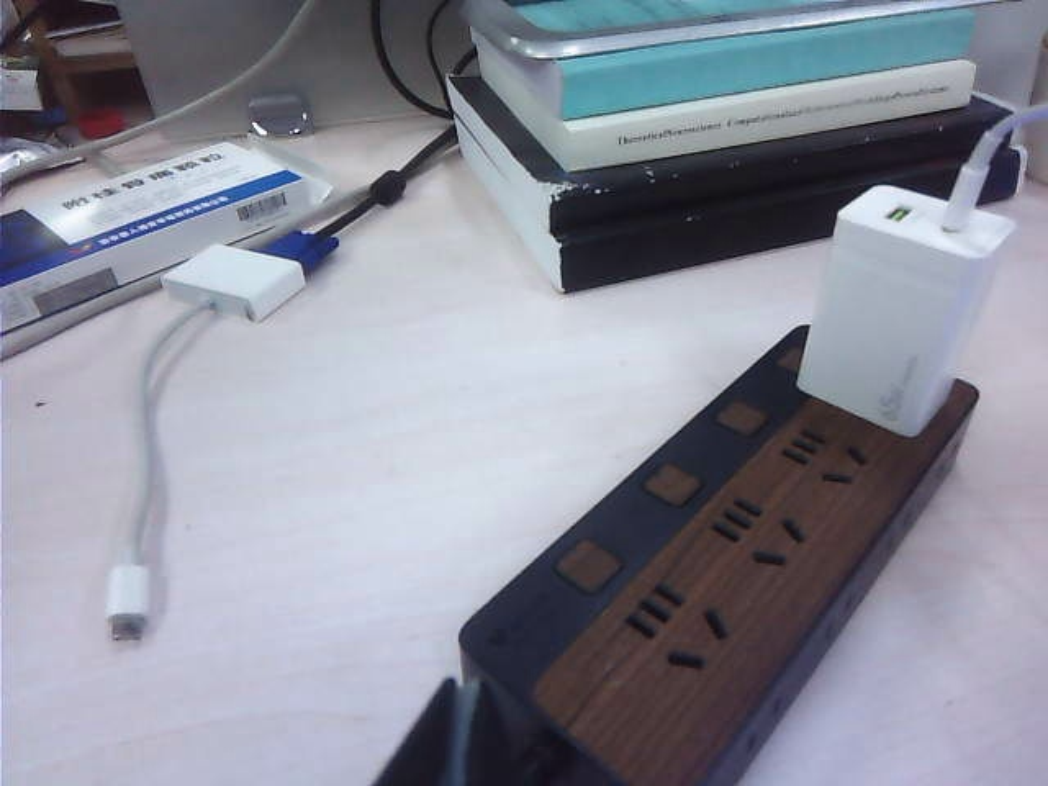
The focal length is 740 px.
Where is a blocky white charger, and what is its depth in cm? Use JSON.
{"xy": [901, 311], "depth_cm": 22.8}
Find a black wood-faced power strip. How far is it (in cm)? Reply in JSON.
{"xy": [737, 573], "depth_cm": 20.8}
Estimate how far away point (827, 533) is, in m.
0.218
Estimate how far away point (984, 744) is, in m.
0.201
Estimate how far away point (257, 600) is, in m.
0.246
